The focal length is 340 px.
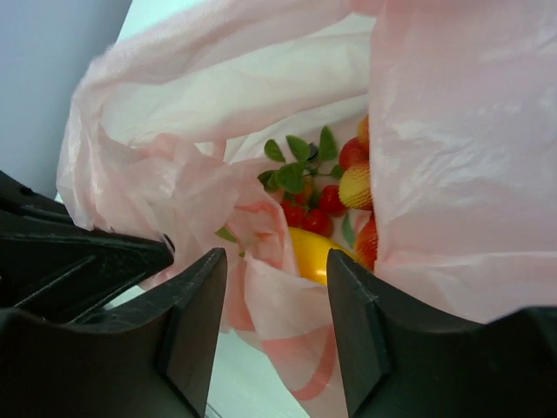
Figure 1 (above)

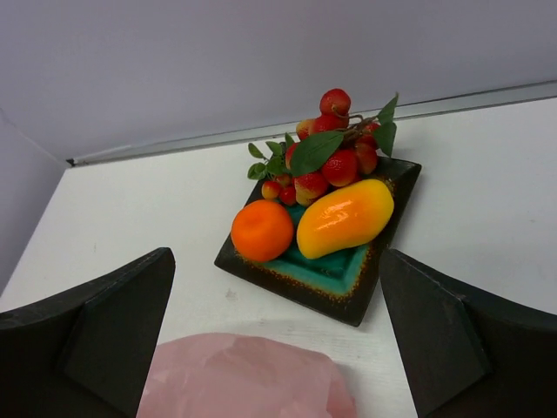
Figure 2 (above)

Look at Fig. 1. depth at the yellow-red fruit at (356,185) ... 23 centimeters
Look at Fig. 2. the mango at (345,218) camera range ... 36 centimeters
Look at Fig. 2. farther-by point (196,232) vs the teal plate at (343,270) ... 13 centimeters
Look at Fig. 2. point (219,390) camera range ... 25 centimeters
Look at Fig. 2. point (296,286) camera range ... 39 centimeters
